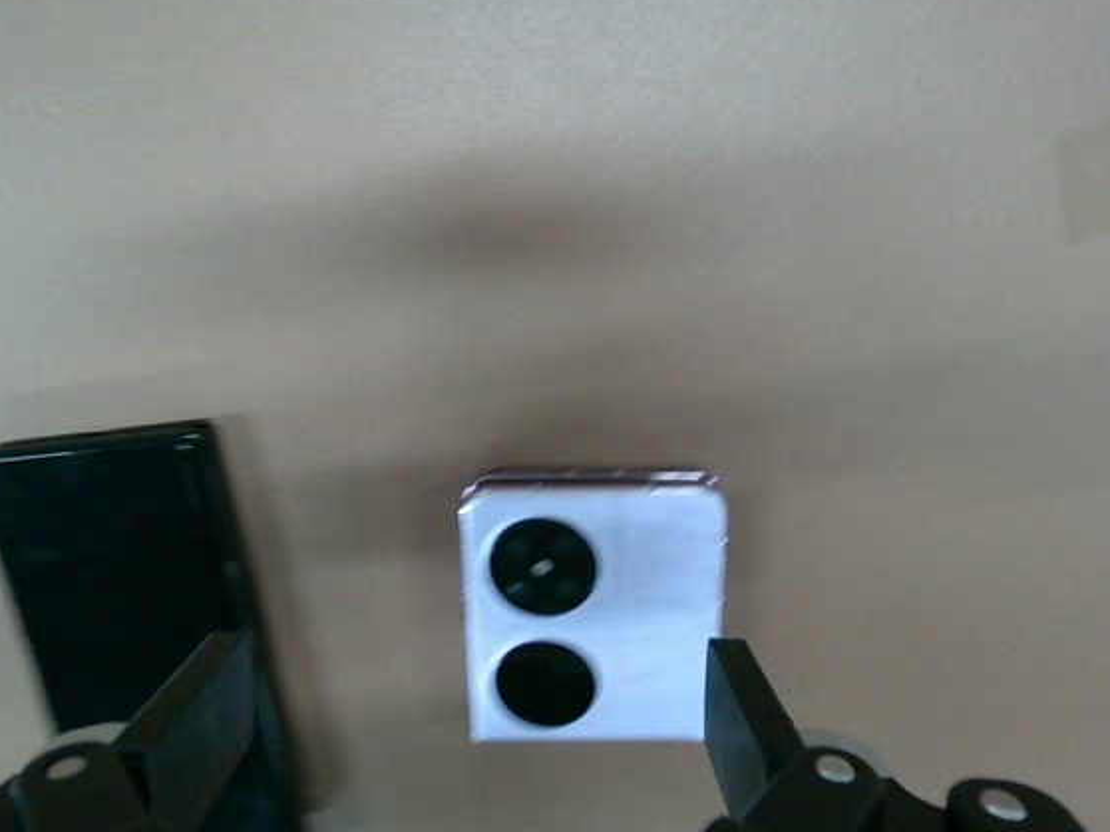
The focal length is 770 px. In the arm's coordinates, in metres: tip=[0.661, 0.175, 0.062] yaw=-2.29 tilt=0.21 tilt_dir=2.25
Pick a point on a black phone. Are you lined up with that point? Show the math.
Black phone: at (114, 528)
Where the gripper would land: (498, 530)
Error right in the image ~ -0.113 m
Error up in the image ~ -0.002 m
Image right, in the arm's axes = (cos(yaw), sin(yaw)) = (cos(-2.29), sin(-2.29)) = (-0.659, -0.752)
Image up, in the arm's axes = (-sin(yaw), cos(yaw)) = (0.752, -0.659)
Move = error right * image right + error up * image up = -0.113 * (-0.659, -0.752) + (-0.002) * (0.752, -0.659) = (0.073, 0.086) m
New position = tip + move = (0.661, 0.175) + (0.073, 0.086) = (0.734, 0.261) m
Distance to move = sqrt(0.073**2 + 0.086**2) = 0.113 m
Lined up (within 0.02 m)? 0.113 >= 0.02, so no
